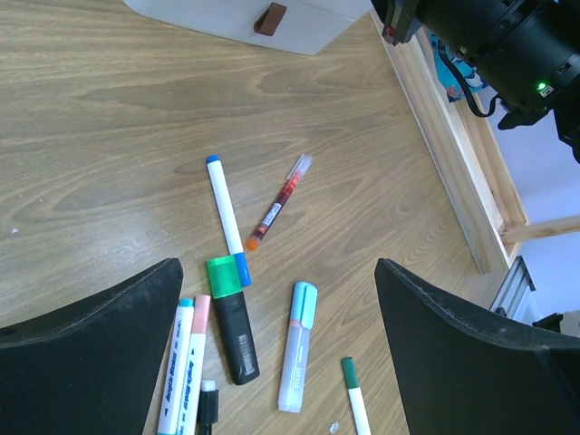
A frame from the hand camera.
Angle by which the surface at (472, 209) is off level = 90°
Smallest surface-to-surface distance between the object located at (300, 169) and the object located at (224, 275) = 2.8 centimeters
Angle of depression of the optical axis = 46°
